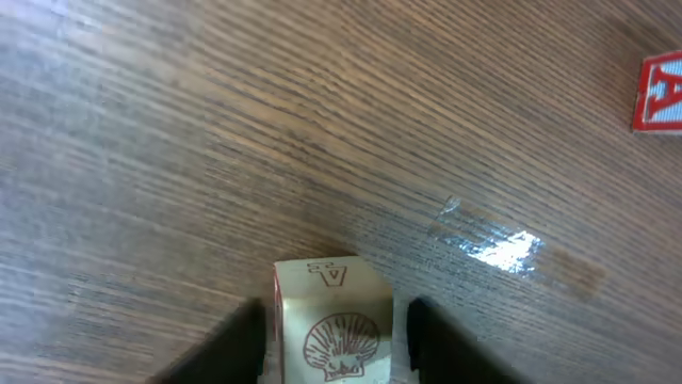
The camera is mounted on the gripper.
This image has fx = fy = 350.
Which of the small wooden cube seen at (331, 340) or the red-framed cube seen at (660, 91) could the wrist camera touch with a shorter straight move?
The small wooden cube.

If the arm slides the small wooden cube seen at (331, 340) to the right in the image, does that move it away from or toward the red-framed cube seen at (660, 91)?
Toward.

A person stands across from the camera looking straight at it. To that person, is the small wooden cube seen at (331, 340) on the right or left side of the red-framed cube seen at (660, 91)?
Right.

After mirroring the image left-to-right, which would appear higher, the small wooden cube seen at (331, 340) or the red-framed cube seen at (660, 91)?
The red-framed cube.

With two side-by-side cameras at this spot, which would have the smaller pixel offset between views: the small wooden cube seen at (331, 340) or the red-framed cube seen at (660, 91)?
The red-framed cube.

